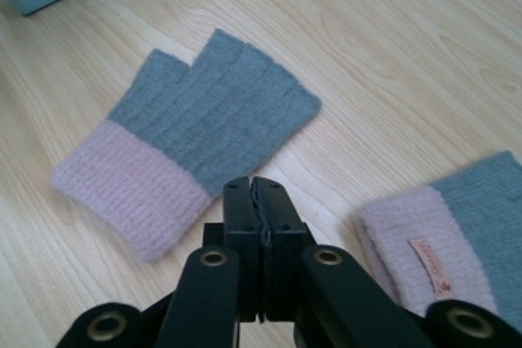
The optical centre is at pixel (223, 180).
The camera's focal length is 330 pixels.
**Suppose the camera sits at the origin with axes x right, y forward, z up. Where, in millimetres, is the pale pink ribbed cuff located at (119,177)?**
(-60, 188, 2)

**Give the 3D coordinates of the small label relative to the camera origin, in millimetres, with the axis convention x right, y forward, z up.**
(119, 175, -57)

